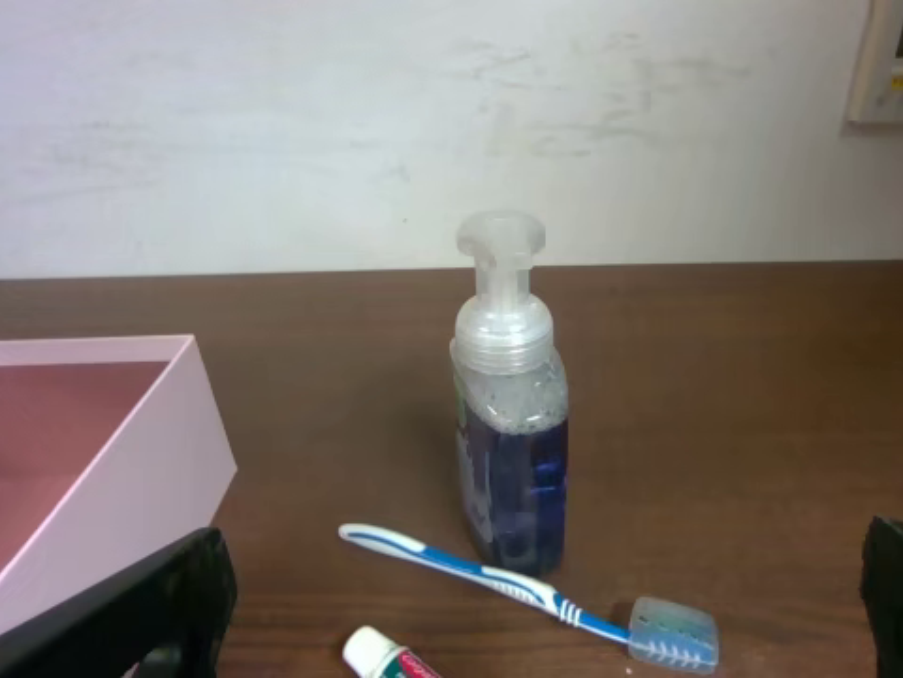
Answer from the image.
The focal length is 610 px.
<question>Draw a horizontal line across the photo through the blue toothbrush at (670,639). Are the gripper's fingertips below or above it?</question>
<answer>Above</answer>
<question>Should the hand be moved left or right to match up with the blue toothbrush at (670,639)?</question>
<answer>Right</answer>
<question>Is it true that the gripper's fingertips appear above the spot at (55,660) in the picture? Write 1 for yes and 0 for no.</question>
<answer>1</answer>
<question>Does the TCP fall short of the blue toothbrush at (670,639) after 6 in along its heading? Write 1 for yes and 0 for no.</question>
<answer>0</answer>
